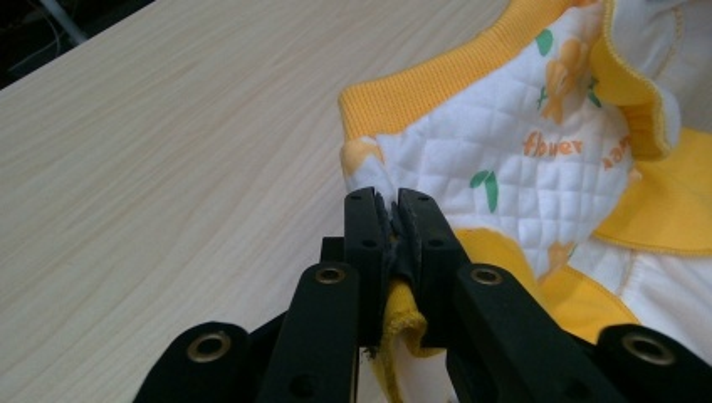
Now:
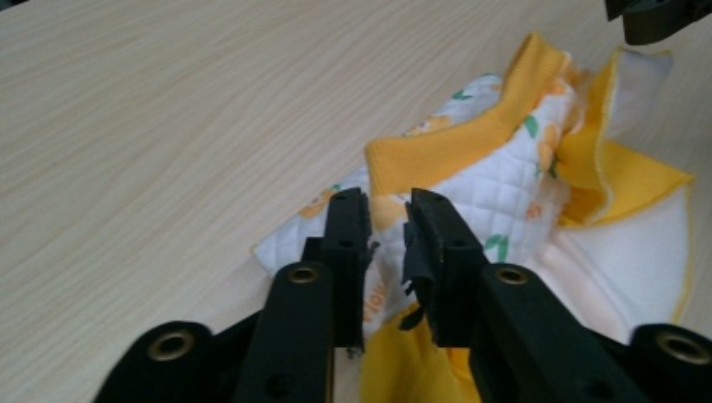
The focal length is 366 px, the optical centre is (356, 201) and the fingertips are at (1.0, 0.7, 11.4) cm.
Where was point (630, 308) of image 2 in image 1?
out of view
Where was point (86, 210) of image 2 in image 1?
[164, 254]
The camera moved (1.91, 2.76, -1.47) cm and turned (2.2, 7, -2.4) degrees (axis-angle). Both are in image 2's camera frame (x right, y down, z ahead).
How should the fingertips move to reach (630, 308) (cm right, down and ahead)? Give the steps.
Same point in image 1: out of view, so can't triangulate
Depth by eye: about 18.6 cm
Right of the camera: about 14.1 cm
Down from the camera: about 5.5 cm
Offset = (right, down, depth) - fingertips = (14.1, 5.5, 18.6) - (1.0, 0.7, 11.4) = (13.1, 4.8, 7.2) cm
Would closing now pinch that exact spot? no
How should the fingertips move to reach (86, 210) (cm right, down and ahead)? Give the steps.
Same point in image 1: (164, 254)
Lens distortion: small
Without the rotation = (164, 254) rotated by (-2.2, -7, 2.4) degrees = (99, 263)
Shift in y = 263 - 210 = 53 px
Pixels from centre = 263 - 201 = 62 px
Depth = (focal length * move down - pixels from centre * move ahead) / shift = (366 * 2.76 - 62 * (-1.47)) / 53 = (1010.16 - (-91.14)) / 53 = 1101.3 / 53 = 20.8 cm
Right of the camera: about -15.5 cm
Down from the camera: about 0.5 cm
Offset = (right, down, depth) - fingertips = (-15.5, 0.5, 20.8) - (1.0, 0.7, 11.4) = (-16.5, -0.2, 9.4) cm
Would closing now pinch that exact spot? no
